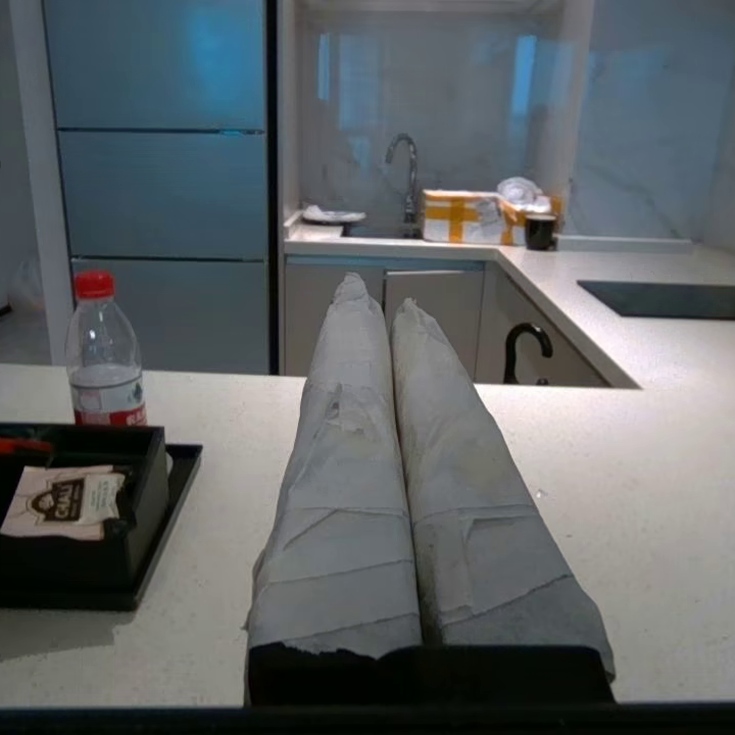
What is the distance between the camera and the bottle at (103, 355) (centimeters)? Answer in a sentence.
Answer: The camera sees the bottle at (103, 355) at a depth of 56.2 centimeters.
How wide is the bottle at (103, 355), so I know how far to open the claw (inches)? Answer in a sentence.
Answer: In reality, the bottle at (103, 355) is 2.3 inches wide.
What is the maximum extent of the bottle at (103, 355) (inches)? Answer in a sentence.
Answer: Based on the photo, the length of the bottle at (103, 355) is estimated at 5.2 inches.
